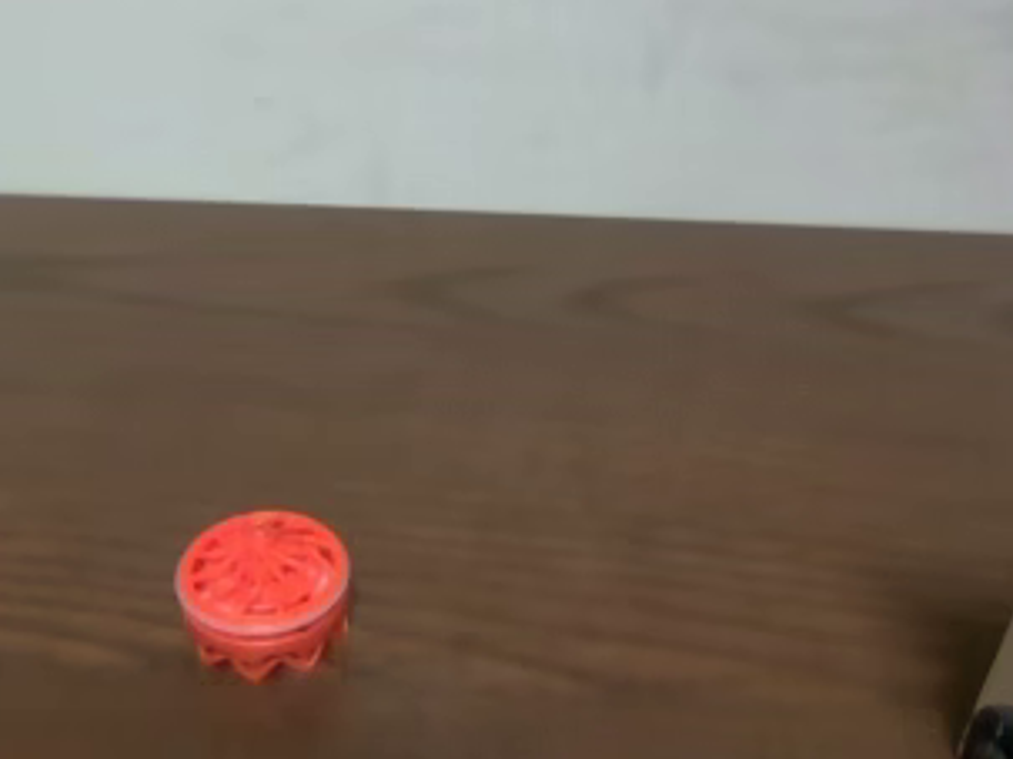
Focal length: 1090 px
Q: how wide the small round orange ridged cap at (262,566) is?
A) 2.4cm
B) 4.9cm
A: B)
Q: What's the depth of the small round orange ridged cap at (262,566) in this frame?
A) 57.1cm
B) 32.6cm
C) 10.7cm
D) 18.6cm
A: B)
